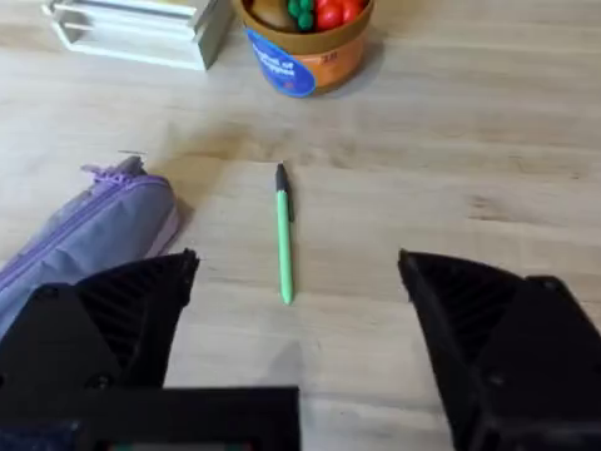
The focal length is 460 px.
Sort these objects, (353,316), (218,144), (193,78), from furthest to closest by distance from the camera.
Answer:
(193,78)
(218,144)
(353,316)

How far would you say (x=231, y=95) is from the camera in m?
0.52

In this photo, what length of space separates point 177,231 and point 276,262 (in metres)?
0.10

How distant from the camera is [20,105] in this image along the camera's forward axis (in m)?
0.52

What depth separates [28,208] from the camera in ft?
1.52

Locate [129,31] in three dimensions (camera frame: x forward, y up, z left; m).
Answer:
(0.544, 0.233, 0.206)

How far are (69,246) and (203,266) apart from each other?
122 millimetres

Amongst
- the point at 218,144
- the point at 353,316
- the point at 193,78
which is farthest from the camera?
the point at 193,78

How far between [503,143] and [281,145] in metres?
0.23

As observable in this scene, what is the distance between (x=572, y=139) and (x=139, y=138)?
1.500 feet

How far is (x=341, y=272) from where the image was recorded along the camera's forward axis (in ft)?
1.39

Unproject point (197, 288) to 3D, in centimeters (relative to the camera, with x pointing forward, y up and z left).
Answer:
(42.3, -5.8, 9.6)

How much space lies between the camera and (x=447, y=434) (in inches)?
14.43

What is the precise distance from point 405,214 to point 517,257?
0.11 metres

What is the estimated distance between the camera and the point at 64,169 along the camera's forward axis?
0.48 metres

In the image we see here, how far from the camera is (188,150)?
488 millimetres

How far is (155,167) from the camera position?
48.0cm

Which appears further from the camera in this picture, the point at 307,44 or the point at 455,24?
the point at 455,24

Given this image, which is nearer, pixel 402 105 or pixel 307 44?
pixel 307 44

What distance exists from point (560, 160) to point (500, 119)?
73mm

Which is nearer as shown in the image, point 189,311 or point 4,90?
point 189,311

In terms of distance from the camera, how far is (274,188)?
0.46 meters

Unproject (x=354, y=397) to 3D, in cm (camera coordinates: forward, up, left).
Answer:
(38.0, -14.2, -4.5)
